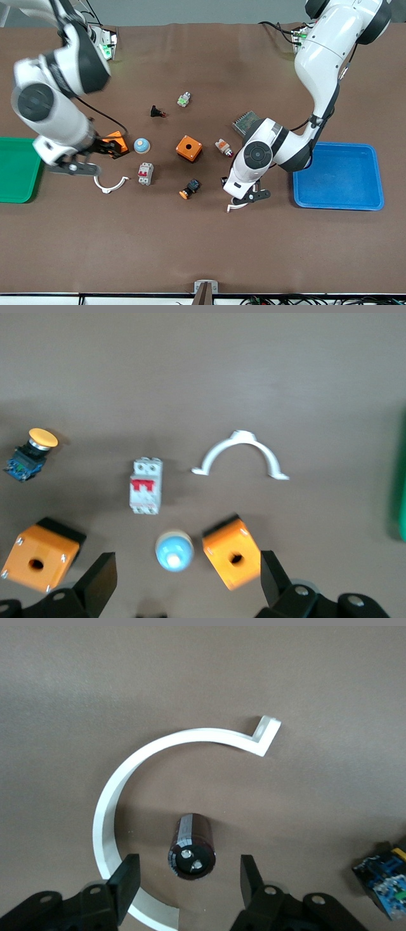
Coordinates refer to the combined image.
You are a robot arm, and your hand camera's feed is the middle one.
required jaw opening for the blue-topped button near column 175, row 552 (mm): 60
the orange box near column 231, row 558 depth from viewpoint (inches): 14.9
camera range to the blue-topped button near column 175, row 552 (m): 0.391
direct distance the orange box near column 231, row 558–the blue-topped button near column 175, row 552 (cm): 9.0
